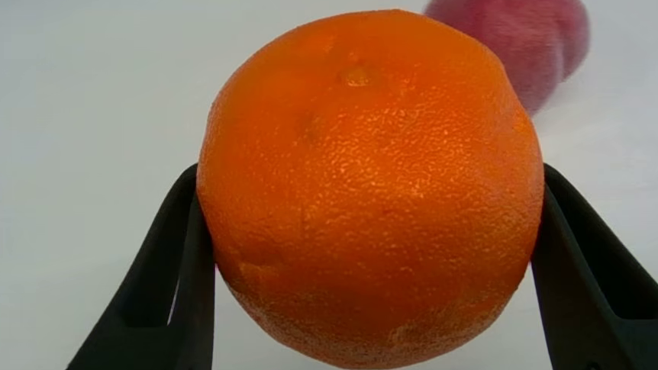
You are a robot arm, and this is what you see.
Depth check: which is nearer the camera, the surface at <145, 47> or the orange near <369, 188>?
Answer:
Comparing the surface at <145, 47> and the orange near <369, 188>, the smaller distance from the camera belongs to the orange near <369, 188>.
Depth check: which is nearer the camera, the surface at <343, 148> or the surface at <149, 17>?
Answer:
Comparing the surface at <343, 148> and the surface at <149, 17>, the smaller distance from the camera belongs to the surface at <343, 148>.
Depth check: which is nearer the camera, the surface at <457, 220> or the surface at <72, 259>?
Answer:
Comparing the surface at <457, 220> and the surface at <72, 259>, the smaller distance from the camera belongs to the surface at <457, 220>.
